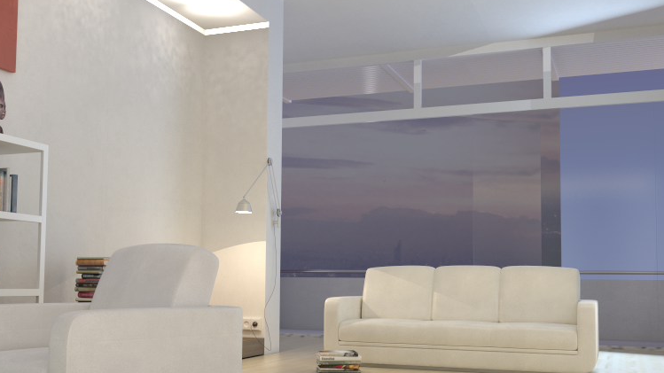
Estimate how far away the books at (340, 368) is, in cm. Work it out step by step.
Edges: (316, 369), (359, 368)
Physical size ≈ 33.4 cm
Apparent size = √((359 - 316)² + (369 - 368)²) = 43 px
Focal length ≈ 790 px
Distance from the camera = focal length × physical size / apparent size = 790 × 33.4 / 43 = 613.6 cm
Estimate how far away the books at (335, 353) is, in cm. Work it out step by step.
Edges: (318, 353), (357, 353)
Physical size ≈ 30.9 cm
Apparent size = 357 - 318 = 39 px
Distance from the camera = focal length × physical size / apparent size = 790 × 30.9 / 39 = 625.9 cm
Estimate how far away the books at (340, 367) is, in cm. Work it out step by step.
Edges: (317, 367), (359, 367)
Physical size ≈ 32.9 cm
Apparent size = 359 - 317 = 42 px
Distance from the camera = focal length × physical size / apparent size = 790 × 32.9 / 42 = 618.8 cm
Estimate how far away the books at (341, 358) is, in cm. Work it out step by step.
Edges: (317, 357), (360, 357)
Physical size ≈ 34.0 cm
Apparent size = 360 - 317 = 43 px
Distance from the camera = focal length × physical size / apparent size = 790 × 34.0 / 43 = 624.7 cm
